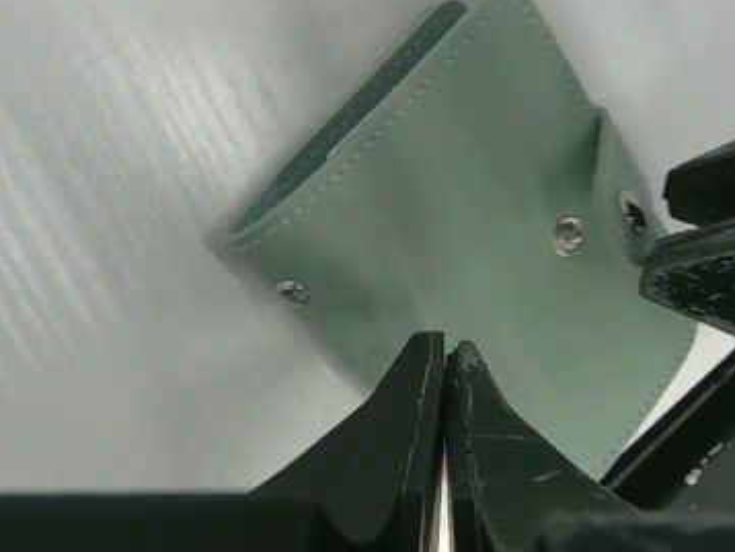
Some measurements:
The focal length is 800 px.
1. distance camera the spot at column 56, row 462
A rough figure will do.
6 in
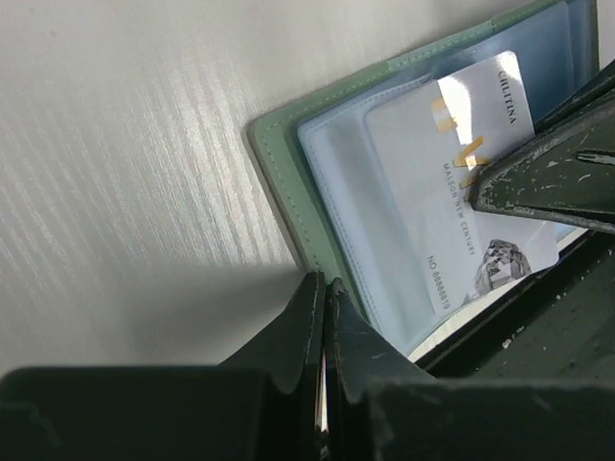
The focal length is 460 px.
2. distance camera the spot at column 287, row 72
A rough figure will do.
5 in
